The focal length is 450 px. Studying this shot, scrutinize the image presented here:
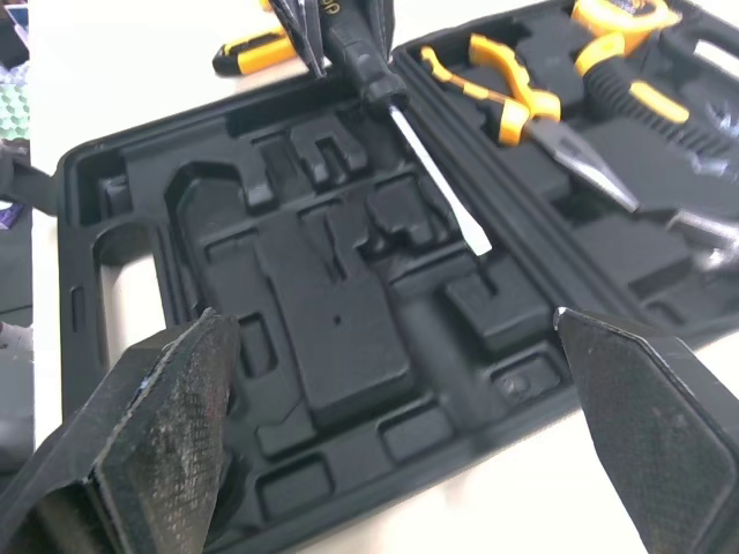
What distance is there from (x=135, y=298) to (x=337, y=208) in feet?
0.340

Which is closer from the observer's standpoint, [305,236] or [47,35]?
[305,236]

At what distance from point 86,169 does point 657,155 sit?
0.950ft

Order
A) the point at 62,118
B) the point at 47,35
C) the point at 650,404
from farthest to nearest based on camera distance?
1. the point at 47,35
2. the point at 62,118
3. the point at 650,404

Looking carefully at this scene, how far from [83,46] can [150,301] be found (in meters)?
0.286

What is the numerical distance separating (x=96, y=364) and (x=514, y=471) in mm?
156

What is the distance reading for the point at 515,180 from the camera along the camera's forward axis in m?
0.204

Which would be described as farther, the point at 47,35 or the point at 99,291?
the point at 47,35

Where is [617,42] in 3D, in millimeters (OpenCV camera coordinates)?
(143, -135, 255)

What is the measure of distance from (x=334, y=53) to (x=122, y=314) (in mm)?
155

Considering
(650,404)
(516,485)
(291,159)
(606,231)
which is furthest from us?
(291,159)

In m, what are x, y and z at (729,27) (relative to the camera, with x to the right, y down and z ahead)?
(0.216, -0.149, 0.266)

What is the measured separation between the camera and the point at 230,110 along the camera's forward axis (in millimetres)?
255

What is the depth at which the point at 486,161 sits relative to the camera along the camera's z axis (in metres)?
0.214

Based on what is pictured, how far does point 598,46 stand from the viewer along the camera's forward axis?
0.253m

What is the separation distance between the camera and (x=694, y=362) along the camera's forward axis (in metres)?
0.066

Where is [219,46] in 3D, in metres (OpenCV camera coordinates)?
(-0.114, -0.178, 0.345)

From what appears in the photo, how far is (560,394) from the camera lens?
0.150m

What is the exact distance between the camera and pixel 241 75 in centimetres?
32.0

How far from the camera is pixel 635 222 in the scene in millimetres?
191

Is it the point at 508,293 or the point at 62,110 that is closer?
the point at 508,293

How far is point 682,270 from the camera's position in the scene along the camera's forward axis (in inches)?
7.20
